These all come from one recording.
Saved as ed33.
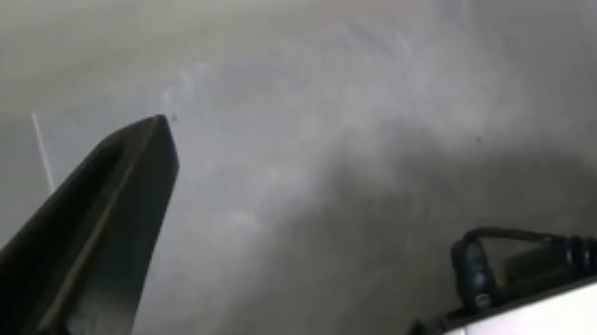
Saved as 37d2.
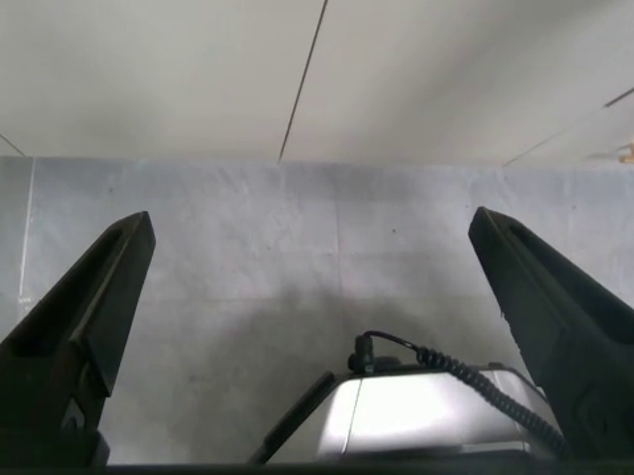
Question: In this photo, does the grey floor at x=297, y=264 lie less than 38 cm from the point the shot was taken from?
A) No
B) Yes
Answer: A

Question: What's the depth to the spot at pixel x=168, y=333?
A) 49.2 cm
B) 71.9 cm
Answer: B

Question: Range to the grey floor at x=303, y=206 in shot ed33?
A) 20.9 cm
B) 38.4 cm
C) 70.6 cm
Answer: C

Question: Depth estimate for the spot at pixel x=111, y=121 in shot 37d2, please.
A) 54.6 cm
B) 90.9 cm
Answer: A

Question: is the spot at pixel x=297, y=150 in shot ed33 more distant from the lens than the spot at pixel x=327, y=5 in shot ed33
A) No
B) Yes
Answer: B

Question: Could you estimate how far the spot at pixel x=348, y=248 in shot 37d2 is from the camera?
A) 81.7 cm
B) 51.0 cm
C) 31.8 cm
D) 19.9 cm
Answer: A

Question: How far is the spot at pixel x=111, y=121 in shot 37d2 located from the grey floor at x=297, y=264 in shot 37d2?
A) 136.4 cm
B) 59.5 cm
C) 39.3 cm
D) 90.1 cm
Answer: C

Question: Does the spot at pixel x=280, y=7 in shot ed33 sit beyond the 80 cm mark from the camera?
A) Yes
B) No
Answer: B

